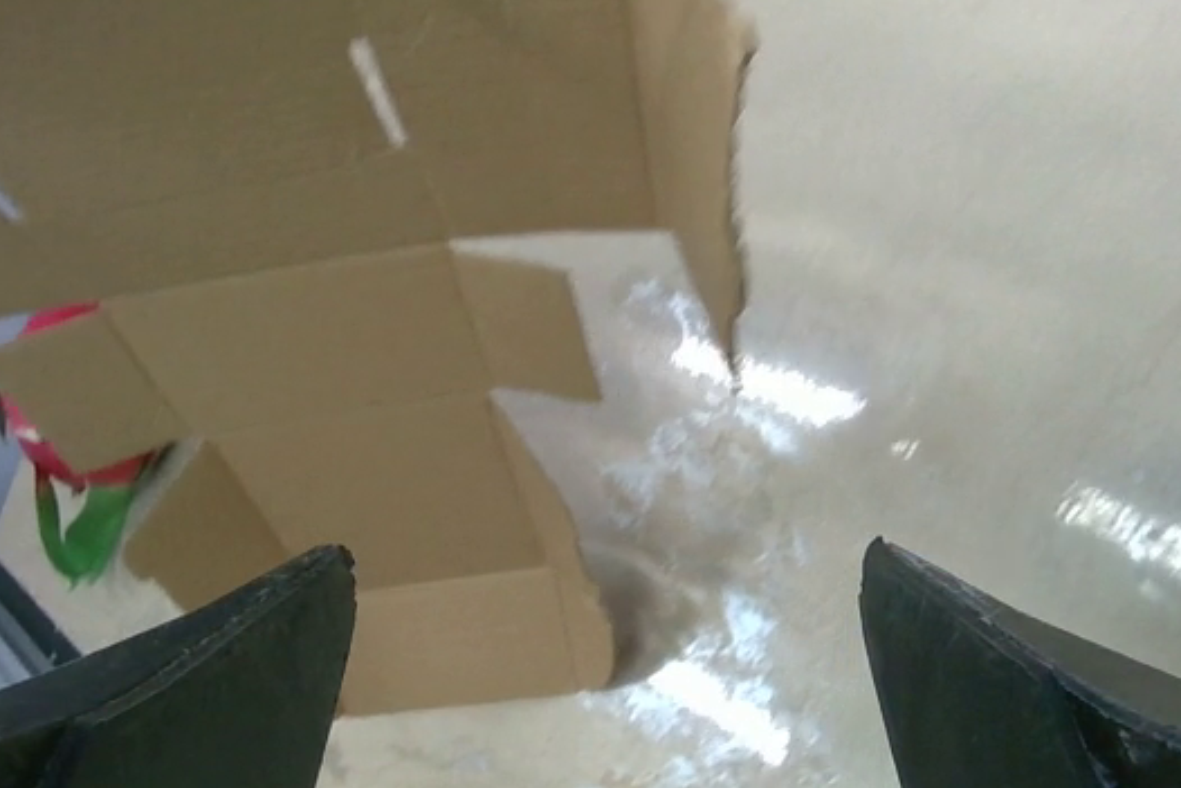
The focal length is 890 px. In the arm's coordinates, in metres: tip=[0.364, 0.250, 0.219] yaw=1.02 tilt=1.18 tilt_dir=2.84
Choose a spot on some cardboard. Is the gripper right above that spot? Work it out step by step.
Cardboard: at (225, 122)
Going straight down, the gripper lands at: (896, 617)
Error right in the picture ≈ -0.096 m
Error up in the picture ≈ 0.108 m
Picture right, in the arm's axes = (cos(yaw), sin(yaw)) = (cos(1.02), sin(1.02)) = (0.523, 0.852)
Picture up, in the arm's axes = (-sin(yaw), cos(yaw)) = (-0.852, 0.523)
Move = error right × picture right + error up × picture up = -0.096 × (0.523, 0.852) + 0.108 × (-0.852, 0.523) = (-0.142, -0.025) m
Target = tip + move = (0.364, 0.250) + (-0.142, -0.025) = (0.222, 0.225) m
Distance to move = √((-0.142)² + (-0.025)²) = 0.144 m
Lined up (within 0.02 m)? 0.144 ≥ 0.02, so no
